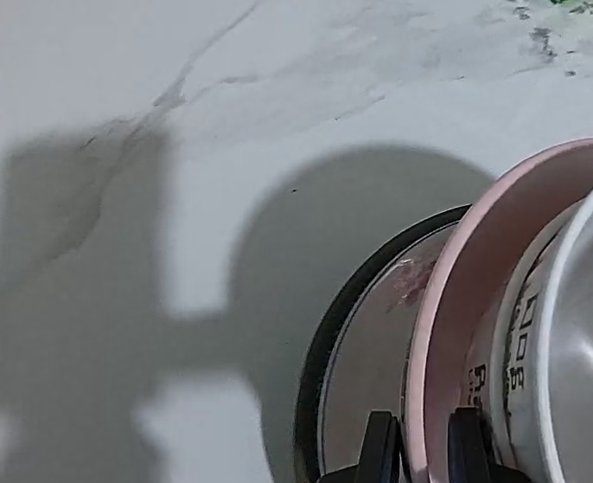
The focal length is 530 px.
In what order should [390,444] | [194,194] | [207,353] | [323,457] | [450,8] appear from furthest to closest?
1. [450,8]
2. [194,194]
3. [207,353]
4. [323,457]
5. [390,444]

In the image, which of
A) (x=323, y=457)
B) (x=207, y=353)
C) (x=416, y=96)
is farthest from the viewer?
(x=416, y=96)

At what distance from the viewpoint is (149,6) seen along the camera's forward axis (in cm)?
30.0

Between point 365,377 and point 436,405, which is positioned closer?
point 436,405

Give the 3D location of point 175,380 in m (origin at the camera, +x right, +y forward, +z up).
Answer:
(-0.054, 0.219, -0.057)

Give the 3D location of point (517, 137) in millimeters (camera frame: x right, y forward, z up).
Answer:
(117, 266, 58)

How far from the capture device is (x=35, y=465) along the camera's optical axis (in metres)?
0.204

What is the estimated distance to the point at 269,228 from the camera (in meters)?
0.244

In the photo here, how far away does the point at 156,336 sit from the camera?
0.226 meters

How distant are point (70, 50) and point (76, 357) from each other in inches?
7.09

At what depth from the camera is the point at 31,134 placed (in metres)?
0.266

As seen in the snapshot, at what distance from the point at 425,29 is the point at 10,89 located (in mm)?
250

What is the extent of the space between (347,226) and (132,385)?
120mm

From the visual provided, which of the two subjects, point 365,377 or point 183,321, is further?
point 183,321

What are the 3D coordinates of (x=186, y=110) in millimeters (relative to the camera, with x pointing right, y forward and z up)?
(-60, 269, 68)

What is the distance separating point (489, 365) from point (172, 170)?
0.194 meters

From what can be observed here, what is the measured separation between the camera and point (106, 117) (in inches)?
10.58

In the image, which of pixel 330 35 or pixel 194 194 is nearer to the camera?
pixel 194 194

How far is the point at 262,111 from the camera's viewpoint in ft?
0.882

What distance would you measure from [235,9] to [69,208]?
0.147m

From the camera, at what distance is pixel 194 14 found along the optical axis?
29.6 cm

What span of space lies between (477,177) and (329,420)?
0.149 metres

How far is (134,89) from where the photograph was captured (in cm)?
27.5
